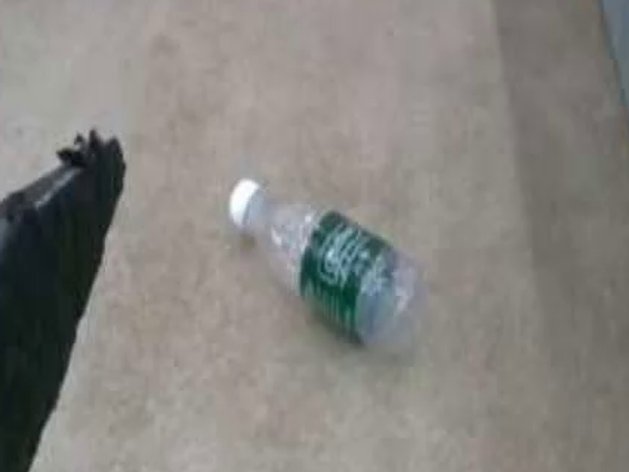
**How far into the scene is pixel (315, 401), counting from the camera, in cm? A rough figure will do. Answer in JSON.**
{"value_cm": 55}

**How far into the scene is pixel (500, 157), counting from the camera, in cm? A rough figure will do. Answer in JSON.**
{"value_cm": 69}

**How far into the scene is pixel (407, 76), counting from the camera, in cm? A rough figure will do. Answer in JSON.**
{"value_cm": 77}

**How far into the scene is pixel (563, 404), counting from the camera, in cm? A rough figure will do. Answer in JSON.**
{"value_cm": 54}

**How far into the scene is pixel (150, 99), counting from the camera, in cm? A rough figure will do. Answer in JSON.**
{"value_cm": 77}

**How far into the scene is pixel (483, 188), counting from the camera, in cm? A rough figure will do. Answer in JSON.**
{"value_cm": 67}

